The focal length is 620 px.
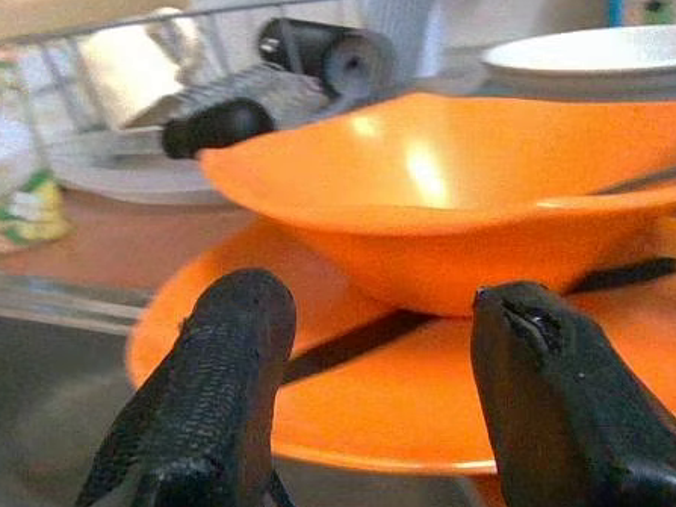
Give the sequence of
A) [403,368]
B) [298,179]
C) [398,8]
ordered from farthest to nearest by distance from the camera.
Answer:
[398,8], [298,179], [403,368]

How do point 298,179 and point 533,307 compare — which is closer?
point 533,307

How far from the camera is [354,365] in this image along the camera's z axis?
0.20m

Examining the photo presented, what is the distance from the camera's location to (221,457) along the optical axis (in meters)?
0.06

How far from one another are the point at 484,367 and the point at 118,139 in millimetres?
428

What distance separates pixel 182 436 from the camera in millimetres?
61

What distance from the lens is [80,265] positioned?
0.35 metres

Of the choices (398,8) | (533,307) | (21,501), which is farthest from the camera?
(398,8)

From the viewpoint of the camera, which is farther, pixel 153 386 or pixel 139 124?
pixel 139 124

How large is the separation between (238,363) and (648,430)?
0.146ft

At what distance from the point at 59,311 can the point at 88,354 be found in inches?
1.16

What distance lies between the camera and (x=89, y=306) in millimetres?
294

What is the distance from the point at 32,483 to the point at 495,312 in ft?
1.11

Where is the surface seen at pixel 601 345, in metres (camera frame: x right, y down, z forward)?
(0.033, 0.011, 0.077)

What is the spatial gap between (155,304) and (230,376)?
0.568 ft

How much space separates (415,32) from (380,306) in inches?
17.38

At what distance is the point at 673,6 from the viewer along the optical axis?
0.57m

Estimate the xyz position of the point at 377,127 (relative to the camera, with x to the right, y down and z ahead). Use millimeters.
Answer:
(20, -64, 315)

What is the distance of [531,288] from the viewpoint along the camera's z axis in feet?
0.31

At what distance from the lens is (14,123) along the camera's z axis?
1.191ft

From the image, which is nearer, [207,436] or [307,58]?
[207,436]

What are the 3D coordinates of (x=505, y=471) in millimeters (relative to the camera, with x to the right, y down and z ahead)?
(24, 31, 88)

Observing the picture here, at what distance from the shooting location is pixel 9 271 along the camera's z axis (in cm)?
35.3
